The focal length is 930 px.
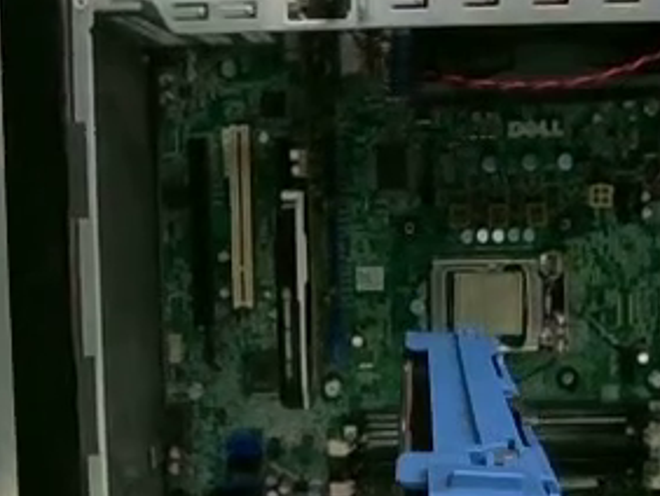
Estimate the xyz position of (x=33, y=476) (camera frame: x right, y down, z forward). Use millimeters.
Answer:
(-92, 71, 307)

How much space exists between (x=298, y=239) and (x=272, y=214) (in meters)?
0.07

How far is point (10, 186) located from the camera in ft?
0.98

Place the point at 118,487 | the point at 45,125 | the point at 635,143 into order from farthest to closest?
the point at 635,143 → the point at 118,487 → the point at 45,125

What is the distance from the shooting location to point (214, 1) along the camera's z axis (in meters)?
0.29

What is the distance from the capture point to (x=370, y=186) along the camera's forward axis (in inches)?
17.46

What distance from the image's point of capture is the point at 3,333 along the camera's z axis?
1.592 ft

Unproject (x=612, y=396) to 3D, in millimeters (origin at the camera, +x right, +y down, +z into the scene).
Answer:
(137, 72, 442)

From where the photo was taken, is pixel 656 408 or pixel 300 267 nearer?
pixel 300 267

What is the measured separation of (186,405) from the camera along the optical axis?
0.46m

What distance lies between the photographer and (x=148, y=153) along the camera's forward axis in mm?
429

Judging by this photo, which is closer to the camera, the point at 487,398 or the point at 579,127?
the point at 487,398

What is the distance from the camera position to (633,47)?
0.29m

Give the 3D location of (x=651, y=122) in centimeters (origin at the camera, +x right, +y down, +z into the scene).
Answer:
(15.4, -6.0, 42.9)

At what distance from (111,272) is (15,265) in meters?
0.04

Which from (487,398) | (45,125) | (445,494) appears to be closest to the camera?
(445,494)

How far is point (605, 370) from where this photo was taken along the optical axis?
443mm

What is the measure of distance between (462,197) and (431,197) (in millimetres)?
15

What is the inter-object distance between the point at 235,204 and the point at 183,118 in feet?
0.17

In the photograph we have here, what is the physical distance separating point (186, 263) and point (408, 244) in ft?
0.35

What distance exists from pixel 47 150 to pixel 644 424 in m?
0.30

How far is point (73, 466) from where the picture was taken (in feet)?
1.01

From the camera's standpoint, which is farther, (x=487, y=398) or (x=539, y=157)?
(x=539, y=157)
